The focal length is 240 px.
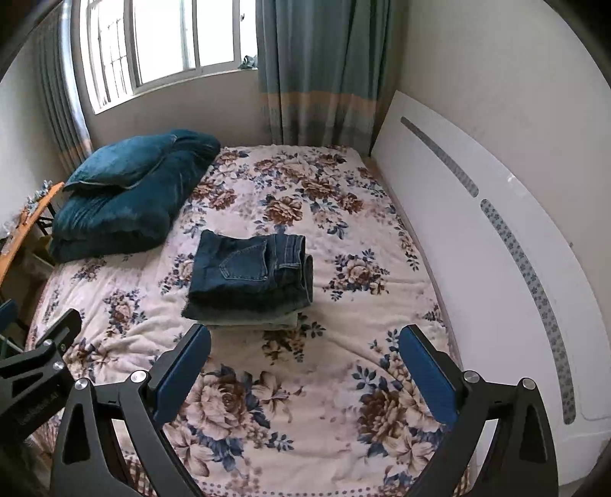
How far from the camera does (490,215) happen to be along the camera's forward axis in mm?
526

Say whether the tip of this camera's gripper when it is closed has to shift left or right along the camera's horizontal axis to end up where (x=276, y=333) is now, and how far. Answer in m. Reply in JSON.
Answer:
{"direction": "left", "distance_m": 0.072}

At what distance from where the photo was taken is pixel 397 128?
1039mm

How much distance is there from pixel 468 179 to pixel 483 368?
592mm

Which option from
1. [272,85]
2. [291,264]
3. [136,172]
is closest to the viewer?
[291,264]

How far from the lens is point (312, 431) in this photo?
1.478ft

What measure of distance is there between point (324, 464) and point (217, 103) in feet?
5.793

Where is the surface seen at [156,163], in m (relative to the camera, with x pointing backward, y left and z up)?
(-0.815, 0.632, 0.425)

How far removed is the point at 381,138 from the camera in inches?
47.69

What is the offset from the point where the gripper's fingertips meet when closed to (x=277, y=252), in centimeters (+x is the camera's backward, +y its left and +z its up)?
(-38.9, 5.8, 5.6)

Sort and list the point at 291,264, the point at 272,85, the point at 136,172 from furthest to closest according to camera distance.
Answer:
the point at 272,85 > the point at 136,172 > the point at 291,264

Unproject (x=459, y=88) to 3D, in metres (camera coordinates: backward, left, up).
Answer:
(-0.568, -0.607, 0.669)

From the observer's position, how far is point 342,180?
1070 mm

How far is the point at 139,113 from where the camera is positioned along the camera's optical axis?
3.654 feet

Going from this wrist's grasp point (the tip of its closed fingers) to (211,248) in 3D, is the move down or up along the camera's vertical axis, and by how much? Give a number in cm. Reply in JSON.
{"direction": "up", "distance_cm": 6.9}

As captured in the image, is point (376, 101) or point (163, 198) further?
point (376, 101)

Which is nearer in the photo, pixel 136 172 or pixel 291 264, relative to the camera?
pixel 291 264

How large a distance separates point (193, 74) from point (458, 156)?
1.589m

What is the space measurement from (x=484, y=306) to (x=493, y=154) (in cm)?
46.9

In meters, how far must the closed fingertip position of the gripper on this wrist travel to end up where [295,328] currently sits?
0.511

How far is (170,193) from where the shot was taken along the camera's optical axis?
83.3cm

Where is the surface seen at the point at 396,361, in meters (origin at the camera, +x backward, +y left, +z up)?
(-0.565, -0.253, -0.269)

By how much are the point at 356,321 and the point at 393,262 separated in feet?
0.892

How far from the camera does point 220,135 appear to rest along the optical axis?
135.3 cm

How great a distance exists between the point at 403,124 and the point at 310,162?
540 mm

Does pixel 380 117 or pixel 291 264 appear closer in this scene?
pixel 291 264

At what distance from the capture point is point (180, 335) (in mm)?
586
